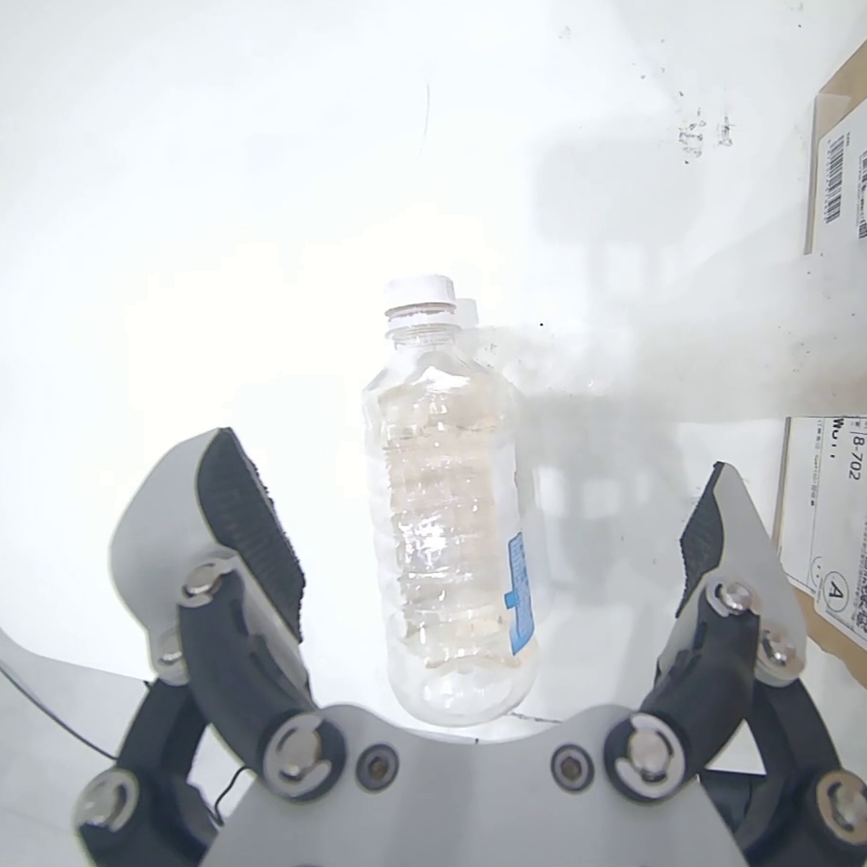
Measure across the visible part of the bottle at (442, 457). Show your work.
Physical span ≈ 17.9 cm
Edges: (426, 275), (467, 724)
Span in pixels = √((467 - 426)² + (724 - 275)²) = 451 px
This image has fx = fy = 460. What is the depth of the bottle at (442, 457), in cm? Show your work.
Depth = focal length × physical span / span in pixels = 460 × 17.9 / 451 = 18.3 cm
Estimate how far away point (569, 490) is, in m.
0.228
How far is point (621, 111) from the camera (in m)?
0.202
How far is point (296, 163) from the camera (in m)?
0.220
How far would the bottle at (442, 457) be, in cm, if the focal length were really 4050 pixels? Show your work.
Depth = focal length × physical span / span in pixels = 4050 × 17.9 / 451 = 160.7 cm
